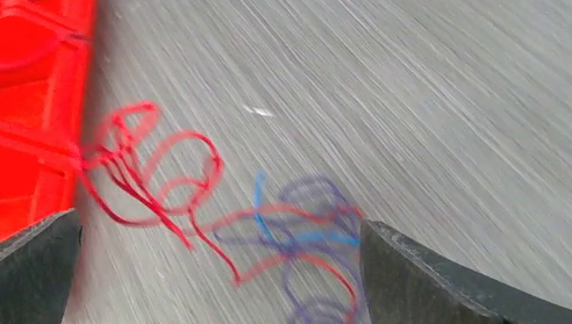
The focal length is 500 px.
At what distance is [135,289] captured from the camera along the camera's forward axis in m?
0.337

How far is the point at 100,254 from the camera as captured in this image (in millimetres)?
354

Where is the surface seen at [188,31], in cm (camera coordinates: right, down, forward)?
(-9.0, -11.9, 45.5)

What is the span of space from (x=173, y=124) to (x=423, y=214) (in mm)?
202

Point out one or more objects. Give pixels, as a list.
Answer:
- cables [300, 274]

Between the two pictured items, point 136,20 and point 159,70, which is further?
point 136,20

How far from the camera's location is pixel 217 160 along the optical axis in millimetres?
381

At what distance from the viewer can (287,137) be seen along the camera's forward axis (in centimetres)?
38.4

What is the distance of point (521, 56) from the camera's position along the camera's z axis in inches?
15.58

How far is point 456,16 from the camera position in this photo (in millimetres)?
423

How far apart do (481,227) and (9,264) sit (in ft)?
0.974

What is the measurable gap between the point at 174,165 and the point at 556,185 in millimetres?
262

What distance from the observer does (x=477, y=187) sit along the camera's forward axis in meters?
0.347

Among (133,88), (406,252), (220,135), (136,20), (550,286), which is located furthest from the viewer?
(136,20)

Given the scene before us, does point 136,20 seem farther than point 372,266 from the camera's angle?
Yes

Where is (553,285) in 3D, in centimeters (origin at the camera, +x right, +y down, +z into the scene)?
(15.5, 7.2, 31.1)

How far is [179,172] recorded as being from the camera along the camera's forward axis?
0.381 meters
